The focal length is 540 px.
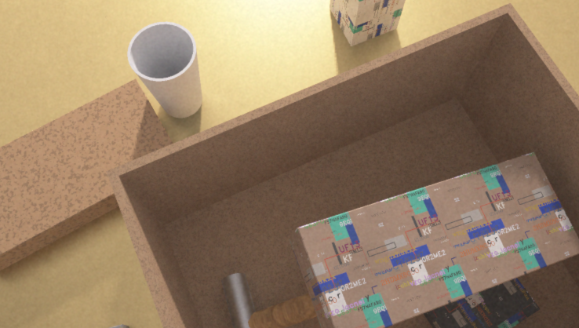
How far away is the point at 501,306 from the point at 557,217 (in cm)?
11.6

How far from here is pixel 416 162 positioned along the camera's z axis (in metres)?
0.633

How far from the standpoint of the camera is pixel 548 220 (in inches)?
19.27

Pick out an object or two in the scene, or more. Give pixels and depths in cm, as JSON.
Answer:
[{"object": "box", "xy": [50, 177], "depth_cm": 59.3}, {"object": "cup", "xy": [167, 60], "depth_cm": 63.1}]

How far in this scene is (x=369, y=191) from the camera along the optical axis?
62.1 cm

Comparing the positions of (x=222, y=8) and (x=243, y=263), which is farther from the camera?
(x=222, y=8)

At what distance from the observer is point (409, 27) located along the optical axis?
0.704 meters

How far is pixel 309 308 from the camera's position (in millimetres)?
534

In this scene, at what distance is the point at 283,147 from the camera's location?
557mm

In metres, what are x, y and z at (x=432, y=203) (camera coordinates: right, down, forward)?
(0.127, 0.035, 0.479)

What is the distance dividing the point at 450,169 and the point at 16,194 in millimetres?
492

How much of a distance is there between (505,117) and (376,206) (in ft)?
0.688

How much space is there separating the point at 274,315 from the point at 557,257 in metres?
0.268

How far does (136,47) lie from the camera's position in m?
0.579

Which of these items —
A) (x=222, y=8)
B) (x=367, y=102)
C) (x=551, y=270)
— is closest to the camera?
(x=367, y=102)

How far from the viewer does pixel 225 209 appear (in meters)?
0.614

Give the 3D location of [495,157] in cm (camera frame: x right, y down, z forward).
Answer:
(24.1, -0.8, 63.4)

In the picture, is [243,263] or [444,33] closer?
[444,33]
